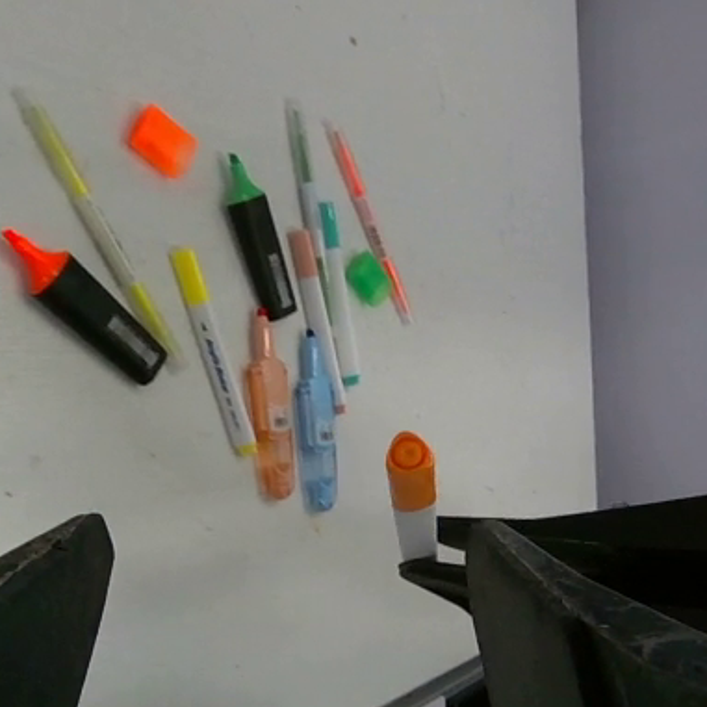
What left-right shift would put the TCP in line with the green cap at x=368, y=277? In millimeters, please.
Right by 43 mm

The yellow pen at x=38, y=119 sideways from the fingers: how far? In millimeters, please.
Left by 127 mm

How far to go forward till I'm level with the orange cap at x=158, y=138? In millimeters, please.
Roughly 288 mm

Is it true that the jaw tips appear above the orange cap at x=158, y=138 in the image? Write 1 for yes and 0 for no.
0

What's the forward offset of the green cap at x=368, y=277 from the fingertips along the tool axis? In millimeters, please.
Roughly 335 mm

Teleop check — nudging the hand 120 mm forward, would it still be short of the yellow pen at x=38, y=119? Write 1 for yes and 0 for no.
1

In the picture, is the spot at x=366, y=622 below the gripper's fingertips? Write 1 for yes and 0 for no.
1

